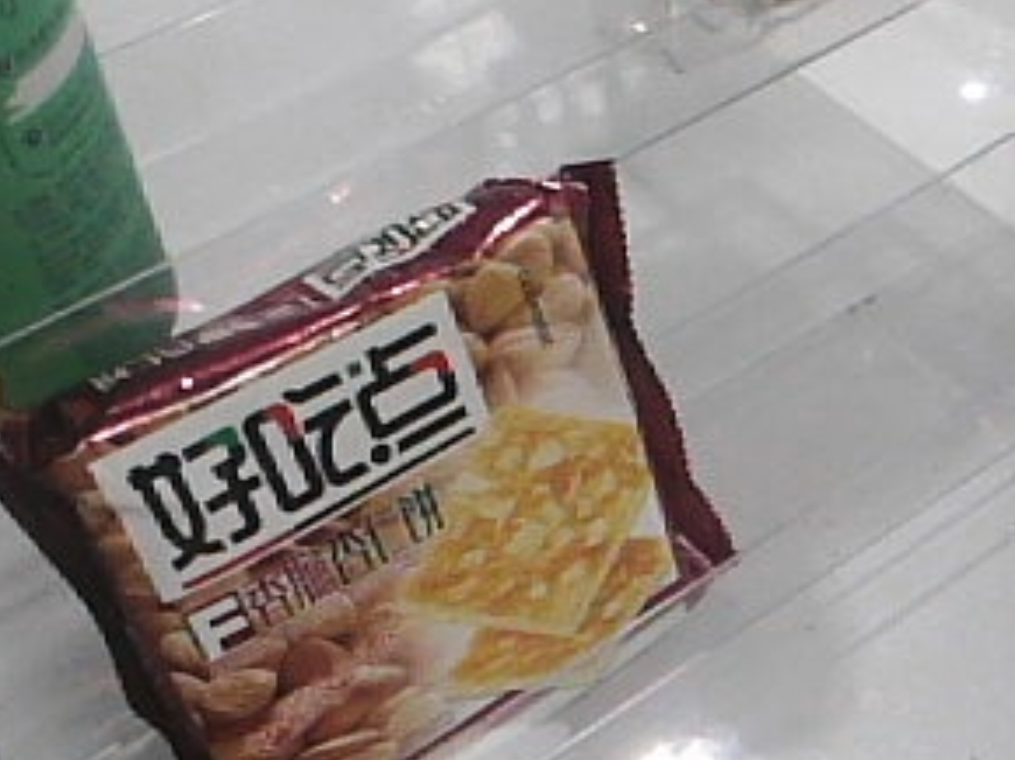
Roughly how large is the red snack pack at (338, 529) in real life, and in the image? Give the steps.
Actual span ~ 13.3 cm
Edge pixels: (113, 647), (647, 369)
Span in the image = sqrt((647 - 113)**2 + (647 - 369)**2) = 602 px
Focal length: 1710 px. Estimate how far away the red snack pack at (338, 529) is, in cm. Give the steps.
Distance = focal length * actual span / span in the image = 1710 * 13.3 / 602 = 37.8 cm
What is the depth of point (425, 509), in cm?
37.5
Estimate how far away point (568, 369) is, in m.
0.384
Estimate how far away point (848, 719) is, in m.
0.435
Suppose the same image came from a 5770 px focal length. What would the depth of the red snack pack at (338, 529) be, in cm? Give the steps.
Distance = focal length * actual span / span in the image = 5770 * 13.3 / 602 = 127.5 cm
